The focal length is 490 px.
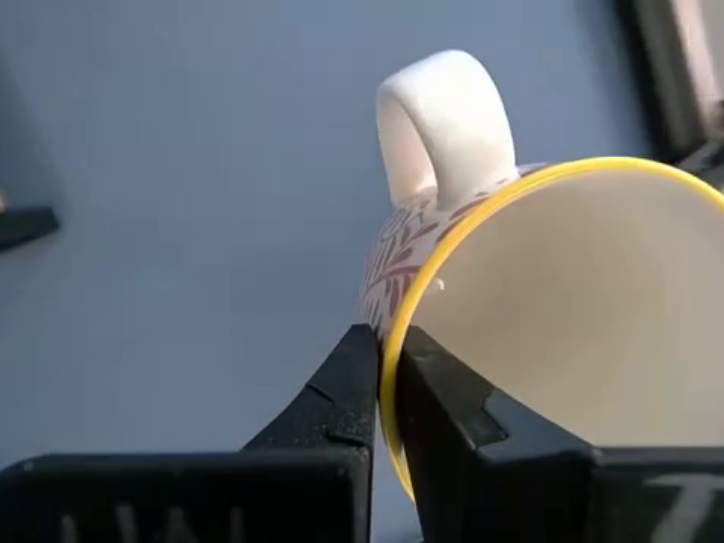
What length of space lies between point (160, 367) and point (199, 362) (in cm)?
1.9

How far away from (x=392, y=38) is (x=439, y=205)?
0.163m

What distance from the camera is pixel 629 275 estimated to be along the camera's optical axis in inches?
4.82

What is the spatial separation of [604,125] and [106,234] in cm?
25.7

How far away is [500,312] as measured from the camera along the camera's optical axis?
0.131m

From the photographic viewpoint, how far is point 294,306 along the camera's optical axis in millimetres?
239

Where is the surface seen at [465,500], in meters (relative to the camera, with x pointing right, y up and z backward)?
(0.013, -0.029, -0.062)

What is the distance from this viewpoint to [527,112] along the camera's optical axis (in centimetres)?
25.1

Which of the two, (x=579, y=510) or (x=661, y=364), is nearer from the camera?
(x=579, y=510)

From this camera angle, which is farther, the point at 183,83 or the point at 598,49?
the point at 598,49

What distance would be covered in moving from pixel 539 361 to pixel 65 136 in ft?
0.714

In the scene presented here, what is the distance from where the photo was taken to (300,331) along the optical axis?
0.240 metres

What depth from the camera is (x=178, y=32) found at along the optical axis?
0.219 meters

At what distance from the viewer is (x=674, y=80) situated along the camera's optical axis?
0.265 metres

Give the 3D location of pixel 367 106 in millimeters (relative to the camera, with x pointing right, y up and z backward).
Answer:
(2, 80, -237)

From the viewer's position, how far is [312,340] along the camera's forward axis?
0.793ft

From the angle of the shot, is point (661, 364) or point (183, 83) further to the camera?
point (183, 83)

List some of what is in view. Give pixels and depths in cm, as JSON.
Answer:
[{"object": "cream mug", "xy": [578, 315], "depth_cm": 12.9}, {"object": "handle", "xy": [447, 122], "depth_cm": 10.0}]
